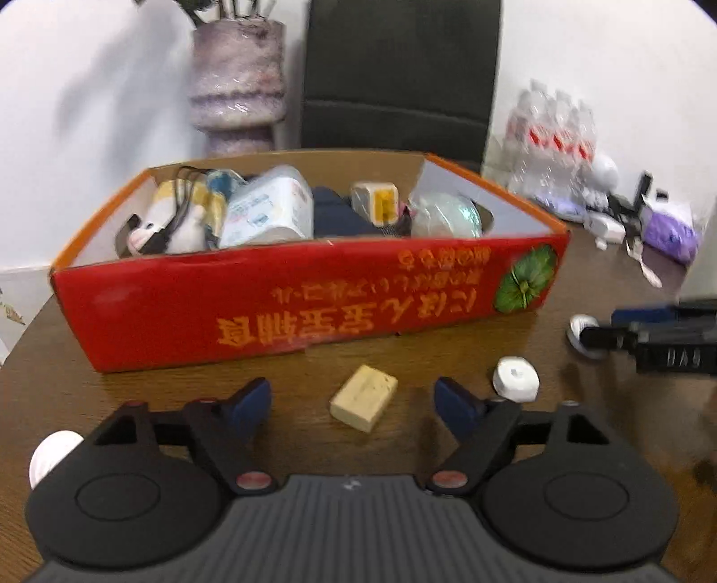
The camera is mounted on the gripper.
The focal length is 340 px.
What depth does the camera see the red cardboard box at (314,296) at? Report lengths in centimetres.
Approx. 16.4 cm

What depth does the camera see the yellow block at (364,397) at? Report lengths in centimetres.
Approx. 15.4 cm

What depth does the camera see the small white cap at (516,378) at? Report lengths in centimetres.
Approx. 17.0 cm

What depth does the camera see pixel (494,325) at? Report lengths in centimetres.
Approx. 22.4 cm

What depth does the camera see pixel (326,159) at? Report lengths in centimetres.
Approx. 34.3 cm

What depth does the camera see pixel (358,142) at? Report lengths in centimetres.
Approx. 39.6 cm

